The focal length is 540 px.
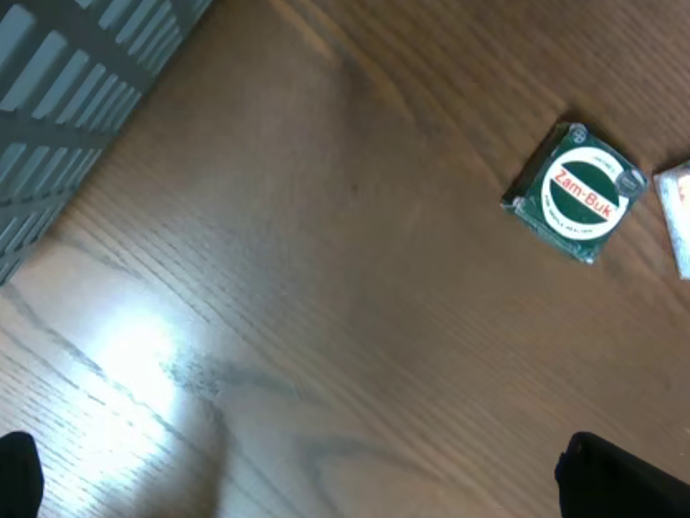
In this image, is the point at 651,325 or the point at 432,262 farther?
the point at 651,325

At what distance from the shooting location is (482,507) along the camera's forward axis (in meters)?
0.386

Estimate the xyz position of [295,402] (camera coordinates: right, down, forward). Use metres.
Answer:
(-0.034, 0.097, 0.358)

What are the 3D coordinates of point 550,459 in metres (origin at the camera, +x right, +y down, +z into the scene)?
(0.144, 0.142, 0.388)

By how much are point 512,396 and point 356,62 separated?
0.245 metres

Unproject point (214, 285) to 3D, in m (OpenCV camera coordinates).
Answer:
(-0.085, 0.017, 0.342)

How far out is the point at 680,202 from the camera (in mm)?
352

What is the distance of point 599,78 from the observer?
35.9 centimetres

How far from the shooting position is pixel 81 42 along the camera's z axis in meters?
0.169

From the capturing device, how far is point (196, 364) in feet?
1.135

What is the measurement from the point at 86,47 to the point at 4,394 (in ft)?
0.866

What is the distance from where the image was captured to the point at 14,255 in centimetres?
28.3

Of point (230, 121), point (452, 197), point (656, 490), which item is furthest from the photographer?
point (452, 197)

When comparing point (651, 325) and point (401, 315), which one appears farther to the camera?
point (651, 325)

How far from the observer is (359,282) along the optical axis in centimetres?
35.4

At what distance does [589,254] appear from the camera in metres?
0.349

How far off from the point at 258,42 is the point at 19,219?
6.88 inches

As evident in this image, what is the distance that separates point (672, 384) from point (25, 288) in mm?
444

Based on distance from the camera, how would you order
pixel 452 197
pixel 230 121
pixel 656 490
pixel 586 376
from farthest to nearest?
pixel 586 376, pixel 452 197, pixel 230 121, pixel 656 490

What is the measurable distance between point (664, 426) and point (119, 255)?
1.291 ft

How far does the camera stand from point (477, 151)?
1.163 feet

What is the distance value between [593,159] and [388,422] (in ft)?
0.695
